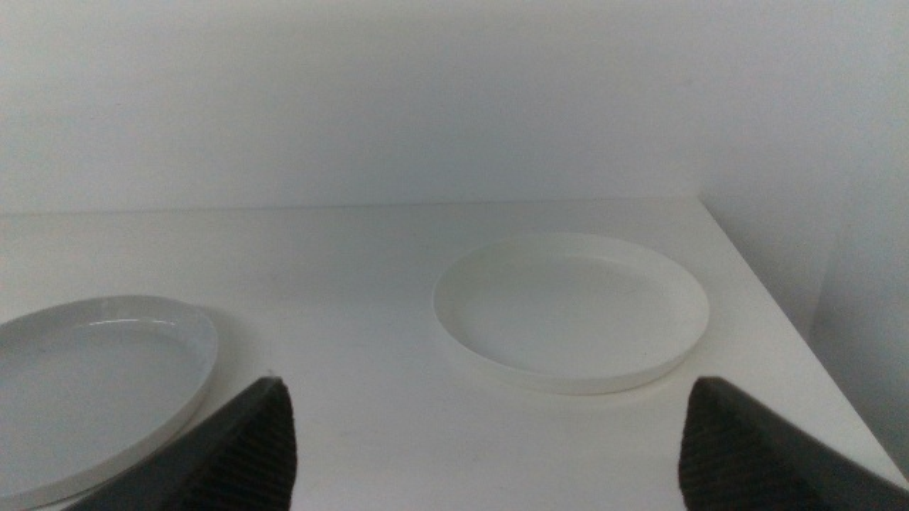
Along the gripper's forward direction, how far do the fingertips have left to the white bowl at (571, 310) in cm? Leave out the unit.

32.0

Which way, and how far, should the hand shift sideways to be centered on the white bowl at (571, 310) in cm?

7.6 to the right

